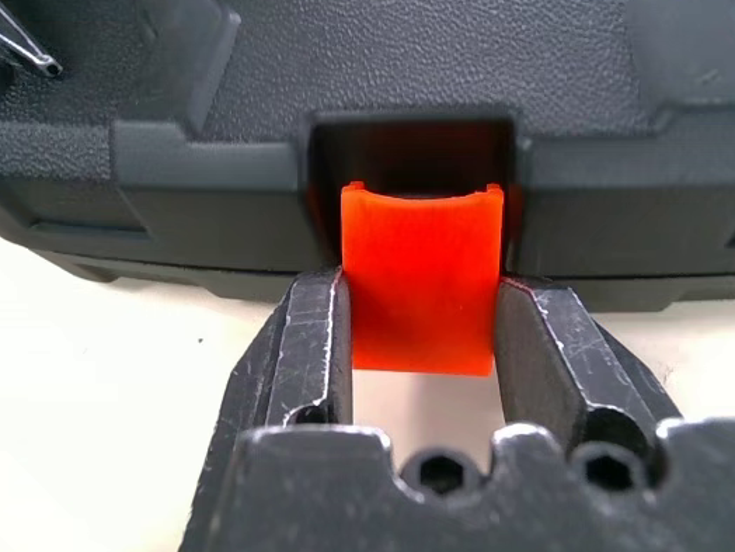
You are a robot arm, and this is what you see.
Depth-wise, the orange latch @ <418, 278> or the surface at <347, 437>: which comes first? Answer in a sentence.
Between the orange latch @ <418, 278> and the surface at <347, 437>, the one more in the foreground is the surface at <347, 437>.

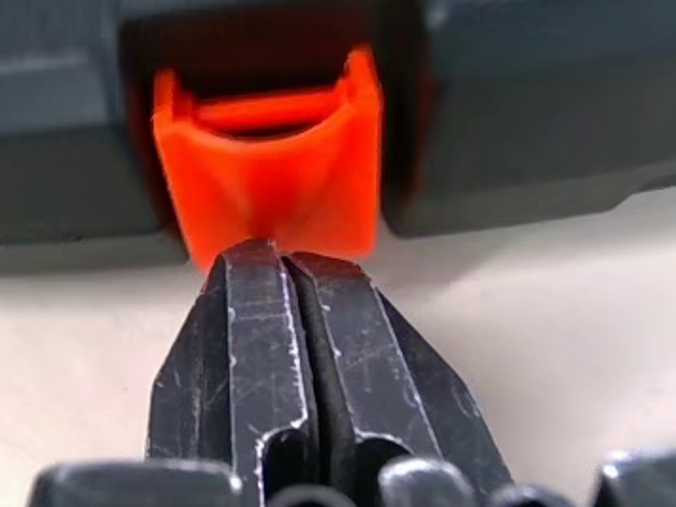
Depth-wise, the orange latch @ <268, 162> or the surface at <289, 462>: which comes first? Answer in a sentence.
Between the orange latch @ <268, 162> and the surface at <289, 462>, the one more in the foreground is the surface at <289, 462>.

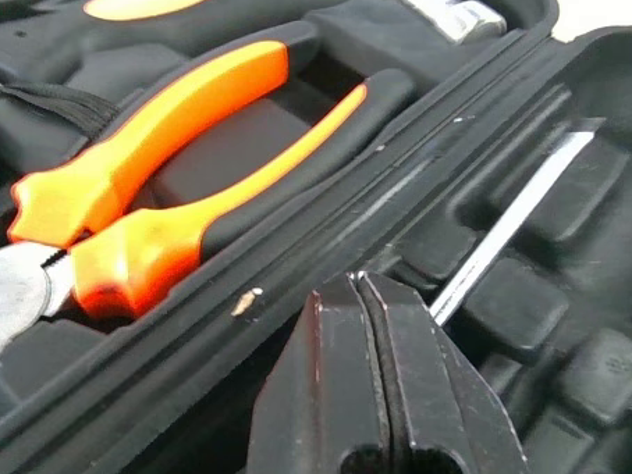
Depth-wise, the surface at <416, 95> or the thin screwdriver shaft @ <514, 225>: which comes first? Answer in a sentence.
Between the surface at <416, 95> and the thin screwdriver shaft @ <514, 225>, the one more in the foreground is the thin screwdriver shaft @ <514, 225>.

